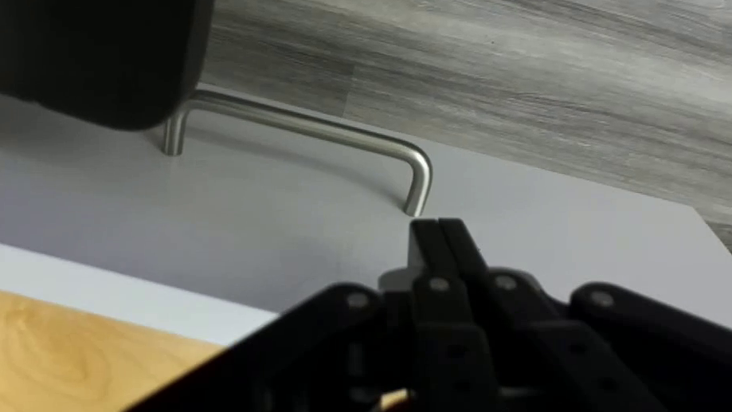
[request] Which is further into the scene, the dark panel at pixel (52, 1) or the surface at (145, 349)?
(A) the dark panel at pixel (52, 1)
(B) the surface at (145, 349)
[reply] (B)
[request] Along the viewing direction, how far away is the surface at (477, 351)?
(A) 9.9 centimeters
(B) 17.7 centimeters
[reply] (A)
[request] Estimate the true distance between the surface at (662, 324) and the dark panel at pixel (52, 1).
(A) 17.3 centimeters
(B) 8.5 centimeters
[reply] (A)
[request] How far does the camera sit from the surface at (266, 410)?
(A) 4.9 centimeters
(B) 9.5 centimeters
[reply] (B)
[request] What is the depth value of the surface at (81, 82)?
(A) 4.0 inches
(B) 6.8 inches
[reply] (B)
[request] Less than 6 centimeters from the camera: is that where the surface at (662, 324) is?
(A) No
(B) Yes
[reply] (A)
